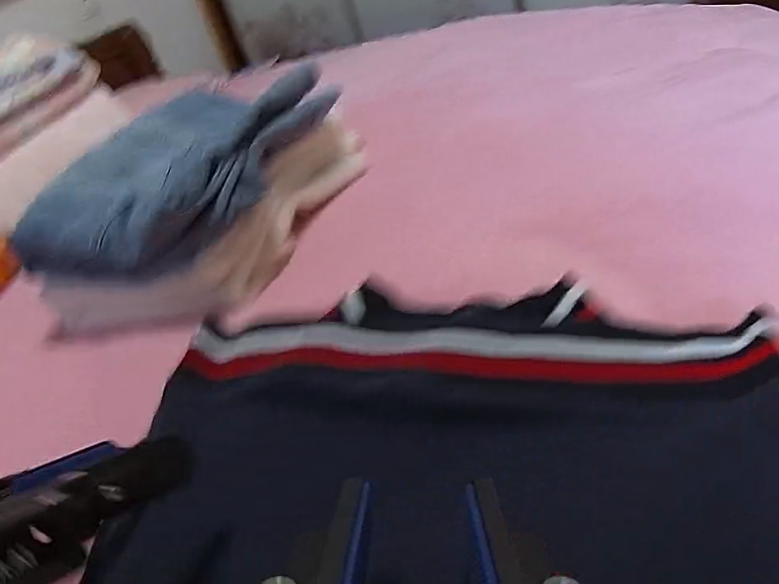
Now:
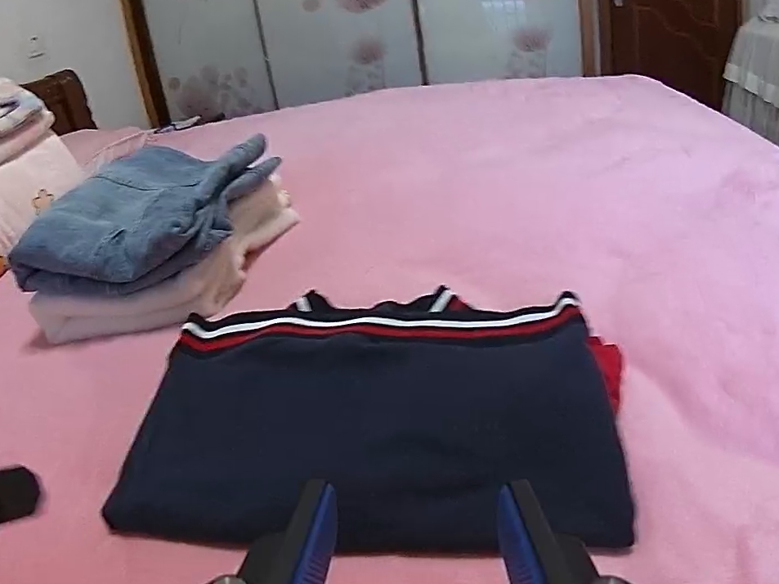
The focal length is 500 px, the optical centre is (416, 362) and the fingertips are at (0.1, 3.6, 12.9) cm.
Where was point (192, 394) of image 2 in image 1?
[199, 440]
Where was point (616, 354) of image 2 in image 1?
out of view
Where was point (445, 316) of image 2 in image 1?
[568, 331]
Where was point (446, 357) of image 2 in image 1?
[570, 405]
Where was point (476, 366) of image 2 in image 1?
[616, 426]
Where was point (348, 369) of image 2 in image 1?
[416, 422]
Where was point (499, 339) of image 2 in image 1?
[653, 386]
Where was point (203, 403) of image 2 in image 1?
[212, 454]
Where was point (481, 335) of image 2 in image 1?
[622, 377]
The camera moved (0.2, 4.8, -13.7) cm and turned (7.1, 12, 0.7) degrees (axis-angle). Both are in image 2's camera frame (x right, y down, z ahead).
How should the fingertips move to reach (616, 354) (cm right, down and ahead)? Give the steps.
Match in image 1: out of view, so can't triangulate
Depth: about 31.1 cm
Right of the camera: about 13.2 cm
Down from the camera: about -0.5 cm
Offset = (right, down, depth) - fingertips = (13.2, -0.5, 31.1) - (0.1, 3.6, 12.9) = (13.1, -4.1, 18.2) cm
Would the fingertips close on that exact spot? no
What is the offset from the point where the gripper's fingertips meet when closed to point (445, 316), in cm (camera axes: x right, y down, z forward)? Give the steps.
Match in image 1: (568, 331)
Lens distortion: small
Without the rotation = (568, 331) rotated by (-7.1, -12, -0.7) degrees = (459, 392)
Parallax in y = 392 - 316 = 76 px
Pixels from centre = 392 - 362 = 30 px
Depth = (focal length * move down - pixels from centre * move ahead) / parallax = (500 * 4.8 - 30 * (-13.7)) / 76 = (2400 - (-411)) / 76 = 2811 / 76 = 37.0 cm
Right of the camera = (x - centre x) * depth / focal length = (445 - 416) * 37.0 / 500 = 2.1 cm
Down from the camera = (y - centre y) * depth / focal length = (316 - 362) * 37.0 / 500 = -3.4 cm
Offset = (right, down, depth) - fingertips = (2.1, -3.4, 37.0) - (0.1, 3.6, 12.9) = (2.0, -7.0, 24.1) cm
Would the fingertips close on that exact spot? no
